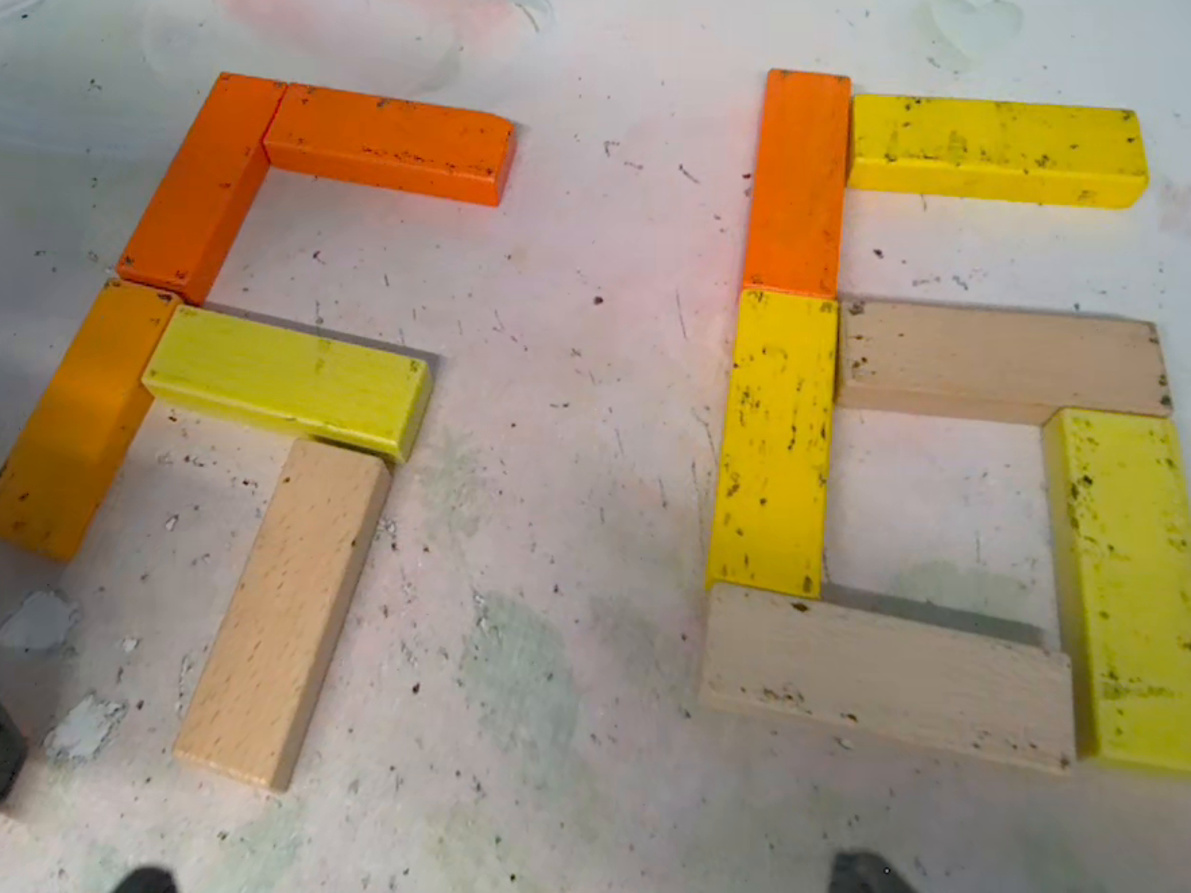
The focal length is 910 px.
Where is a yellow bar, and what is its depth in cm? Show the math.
Pixel: (769, 513)
Opposite edges: (764, 588), (795, 296)
Span in pixels = √((795 - 764)² + (588 - 296)²) = 294 px
Physical span ≈ 8.8 cm
Depth = focal length · physical span / span in pixels = 910 · 8.8 / 294 = 27.2 cm
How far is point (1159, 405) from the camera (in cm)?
25.9
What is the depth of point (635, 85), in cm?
35.2
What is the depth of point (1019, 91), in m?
0.332
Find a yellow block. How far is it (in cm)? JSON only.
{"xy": [1137, 631], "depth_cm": 23.3}
